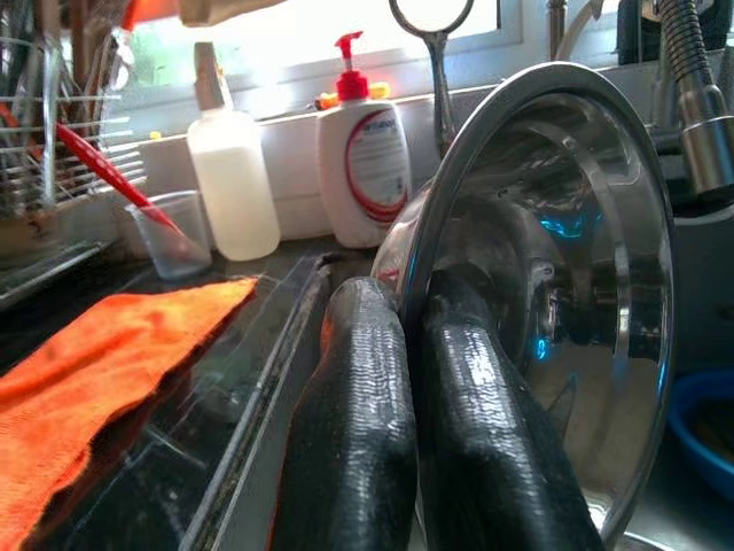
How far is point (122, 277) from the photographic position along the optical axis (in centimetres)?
47.0

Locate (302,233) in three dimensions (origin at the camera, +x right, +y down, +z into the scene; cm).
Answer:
(-7.6, -4.4, 50.9)

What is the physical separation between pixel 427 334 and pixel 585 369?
4.98 inches

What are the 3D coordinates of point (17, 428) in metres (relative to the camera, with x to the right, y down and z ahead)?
(-0.184, 0.081, 0.235)

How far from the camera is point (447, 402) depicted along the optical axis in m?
0.063

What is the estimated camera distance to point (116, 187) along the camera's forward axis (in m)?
0.396

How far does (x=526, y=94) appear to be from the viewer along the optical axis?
10.3 centimetres

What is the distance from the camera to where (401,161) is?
1.427 ft

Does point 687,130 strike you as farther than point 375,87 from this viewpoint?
No

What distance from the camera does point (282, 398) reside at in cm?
25.5

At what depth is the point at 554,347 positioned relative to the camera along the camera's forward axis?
17.7cm

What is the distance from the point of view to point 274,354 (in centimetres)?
28.8

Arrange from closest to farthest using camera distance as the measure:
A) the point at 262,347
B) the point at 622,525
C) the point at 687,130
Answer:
1. the point at 622,525
2. the point at 687,130
3. the point at 262,347

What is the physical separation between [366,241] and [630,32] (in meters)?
0.313

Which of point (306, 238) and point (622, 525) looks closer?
point (622, 525)

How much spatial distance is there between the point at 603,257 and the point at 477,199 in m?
0.062

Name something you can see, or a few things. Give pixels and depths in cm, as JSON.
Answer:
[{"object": "bowl", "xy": [540, 287], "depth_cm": 17.6}]

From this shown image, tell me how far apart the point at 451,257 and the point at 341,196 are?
0.285 m
